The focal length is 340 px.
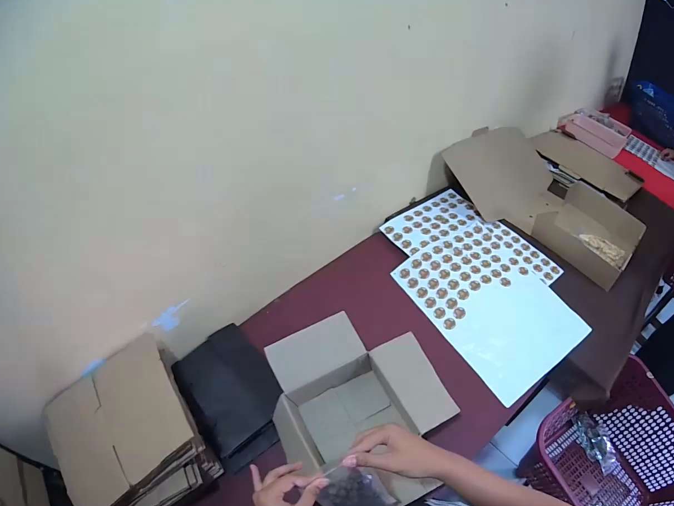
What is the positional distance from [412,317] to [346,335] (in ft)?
0.796

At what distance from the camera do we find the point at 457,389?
26.90 inches

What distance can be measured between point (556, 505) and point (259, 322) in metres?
0.803

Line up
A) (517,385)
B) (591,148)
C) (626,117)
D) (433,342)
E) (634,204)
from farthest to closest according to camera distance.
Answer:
(626,117) → (591,148) → (634,204) → (433,342) → (517,385)

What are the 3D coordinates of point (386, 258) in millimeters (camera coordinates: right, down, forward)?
(144, 16, 978)

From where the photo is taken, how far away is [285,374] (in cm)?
64.3

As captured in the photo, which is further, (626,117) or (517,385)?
(626,117)

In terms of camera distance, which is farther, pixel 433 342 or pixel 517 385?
pixel 433 342

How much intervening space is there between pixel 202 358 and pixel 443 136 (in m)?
1.007

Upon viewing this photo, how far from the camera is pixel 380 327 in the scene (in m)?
0.830

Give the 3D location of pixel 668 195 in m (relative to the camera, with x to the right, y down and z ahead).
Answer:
(1.508, -0.337, 1.013)

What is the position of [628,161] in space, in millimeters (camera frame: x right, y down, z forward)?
(1434, -534, 1224)

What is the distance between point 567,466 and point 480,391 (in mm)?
477

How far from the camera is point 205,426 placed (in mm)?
674

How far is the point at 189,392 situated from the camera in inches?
29.25

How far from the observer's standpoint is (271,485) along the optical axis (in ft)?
1.126

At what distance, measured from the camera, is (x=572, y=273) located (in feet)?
2.615

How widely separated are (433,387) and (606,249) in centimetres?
72.9

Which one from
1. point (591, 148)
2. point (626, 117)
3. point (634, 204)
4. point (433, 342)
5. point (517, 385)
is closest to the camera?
point (517, 385)

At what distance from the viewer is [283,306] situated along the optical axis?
0.930 metres

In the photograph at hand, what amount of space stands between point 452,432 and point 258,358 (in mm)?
496

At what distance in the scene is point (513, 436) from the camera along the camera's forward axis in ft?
3.864

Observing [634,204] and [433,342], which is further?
[634,204]
